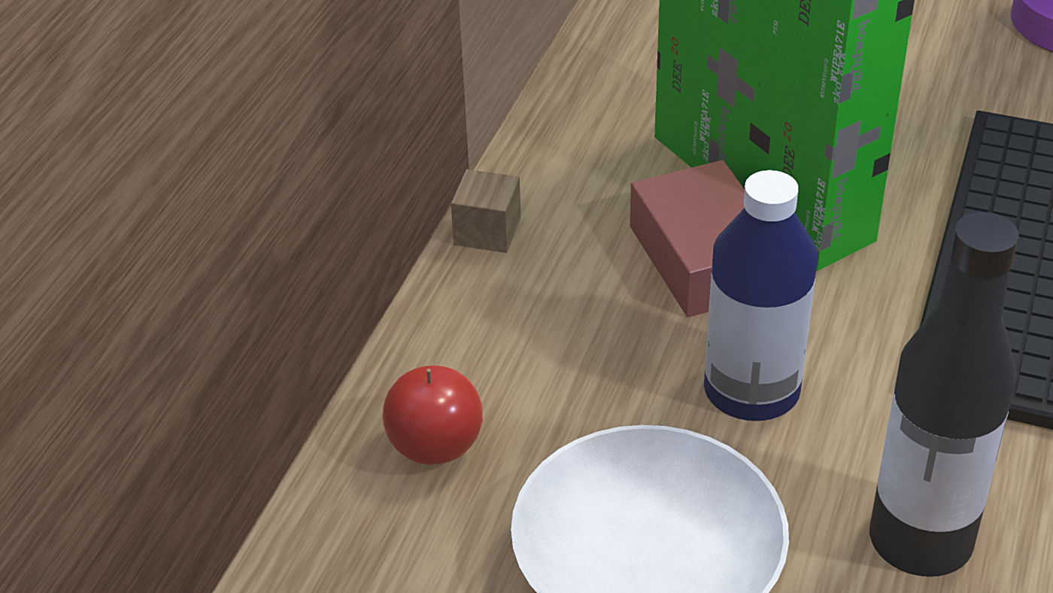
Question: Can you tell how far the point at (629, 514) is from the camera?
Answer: 38.3 inches.

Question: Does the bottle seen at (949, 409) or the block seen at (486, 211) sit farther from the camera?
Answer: The block.

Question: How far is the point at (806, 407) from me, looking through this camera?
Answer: 40.9 inches.

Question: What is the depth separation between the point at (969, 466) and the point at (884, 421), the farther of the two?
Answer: 5.9 inches.

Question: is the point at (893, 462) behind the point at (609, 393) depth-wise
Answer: Nope.

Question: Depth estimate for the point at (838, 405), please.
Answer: 40.9 inches.

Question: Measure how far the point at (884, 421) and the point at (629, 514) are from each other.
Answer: 7.0 inches.

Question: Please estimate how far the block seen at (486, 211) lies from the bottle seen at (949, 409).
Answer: 15.4 inches.

